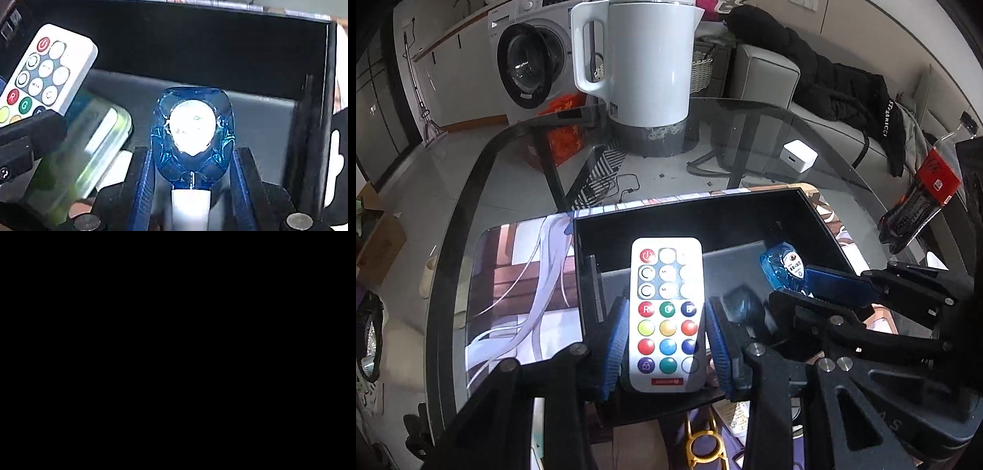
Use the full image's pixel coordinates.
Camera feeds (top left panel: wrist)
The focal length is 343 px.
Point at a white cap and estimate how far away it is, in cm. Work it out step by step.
Position in the image: (191, 212)
Endpoints: (171, 214), (209, 214)
Size in the image = 209 - 171 = 38 px
True size: about 1.4 cm
Distance from the camera = focal length * true size / size in the image = 343 * 1.4 / 38 = 12.6 cm
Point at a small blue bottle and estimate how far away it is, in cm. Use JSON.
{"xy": [192, 134], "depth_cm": 11.6}
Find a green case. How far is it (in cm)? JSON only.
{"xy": [87, 151], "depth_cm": 17.5}
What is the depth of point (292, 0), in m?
0.261
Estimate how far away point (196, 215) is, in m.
0.118
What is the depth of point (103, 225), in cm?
7.8
